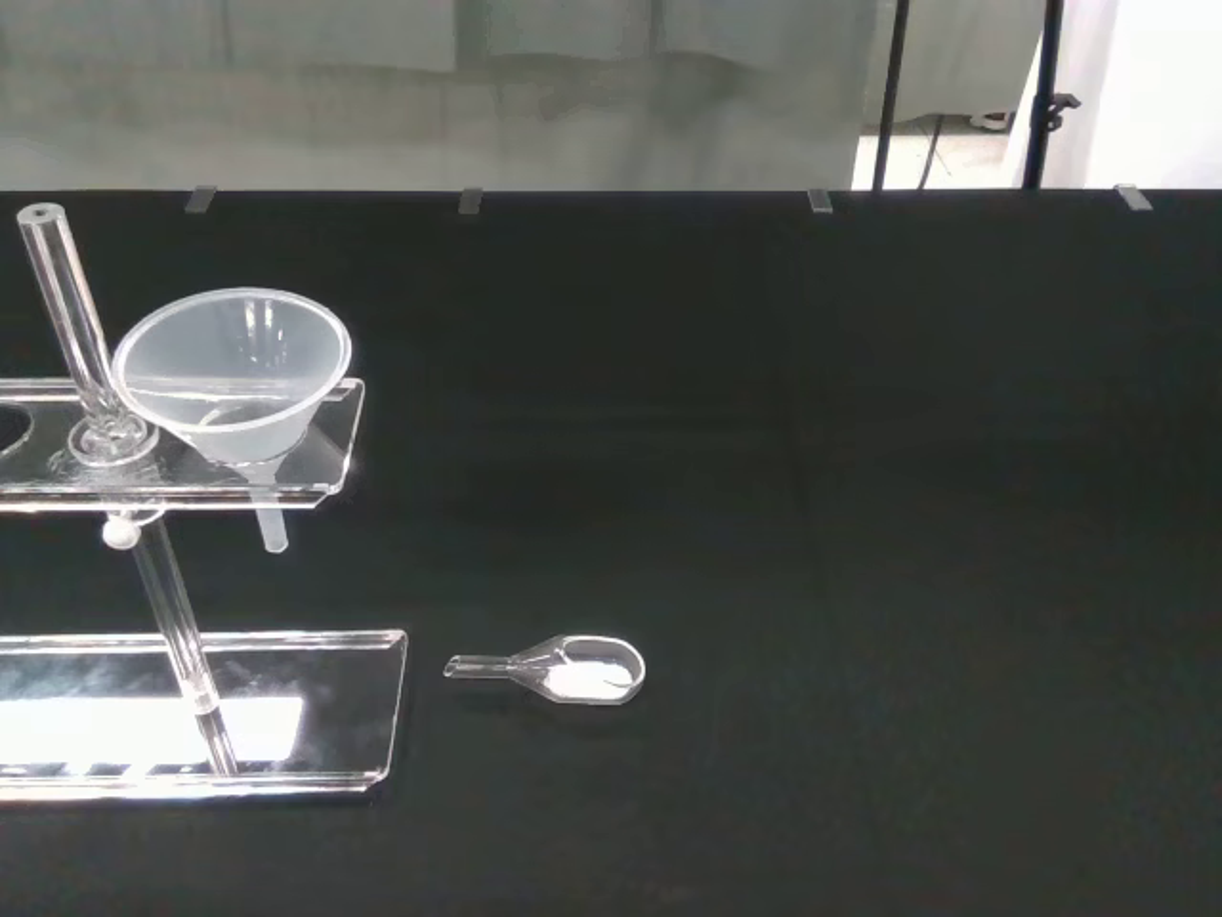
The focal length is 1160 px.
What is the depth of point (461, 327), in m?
0.886
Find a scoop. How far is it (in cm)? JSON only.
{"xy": [568, 667], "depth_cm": 62.5}
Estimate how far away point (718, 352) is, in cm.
86.8
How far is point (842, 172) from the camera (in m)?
1.509
